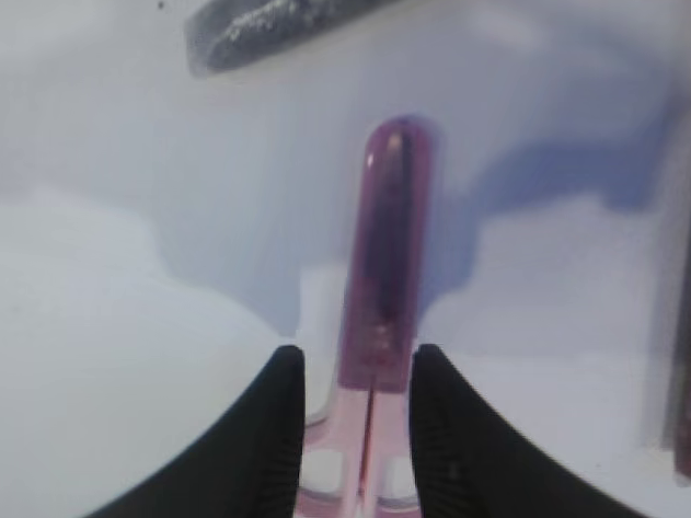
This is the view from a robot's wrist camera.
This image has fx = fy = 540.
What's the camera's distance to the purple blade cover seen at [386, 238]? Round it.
0.13 metres
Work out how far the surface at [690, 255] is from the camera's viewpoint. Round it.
0.12 metres
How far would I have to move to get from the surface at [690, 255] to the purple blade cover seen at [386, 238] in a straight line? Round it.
0.07 metres
